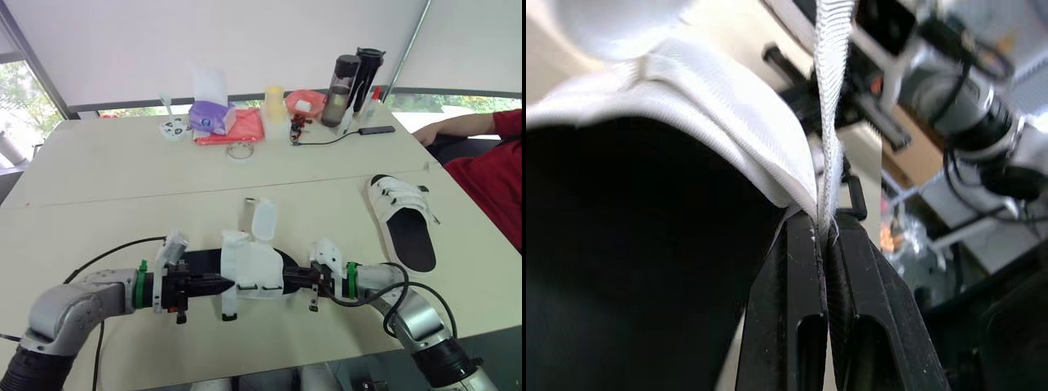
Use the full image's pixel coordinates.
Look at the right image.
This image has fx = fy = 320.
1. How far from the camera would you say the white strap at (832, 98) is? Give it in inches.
approx. 3.0 in
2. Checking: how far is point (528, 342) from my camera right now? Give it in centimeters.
approx. 9.2 cm
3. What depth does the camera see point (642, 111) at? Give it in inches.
approx. 3.4 in
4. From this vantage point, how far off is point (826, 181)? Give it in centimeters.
approx. 8.0 cm
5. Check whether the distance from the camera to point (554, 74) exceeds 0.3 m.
no
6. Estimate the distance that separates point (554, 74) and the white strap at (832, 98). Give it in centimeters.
approx. 14.0 cm
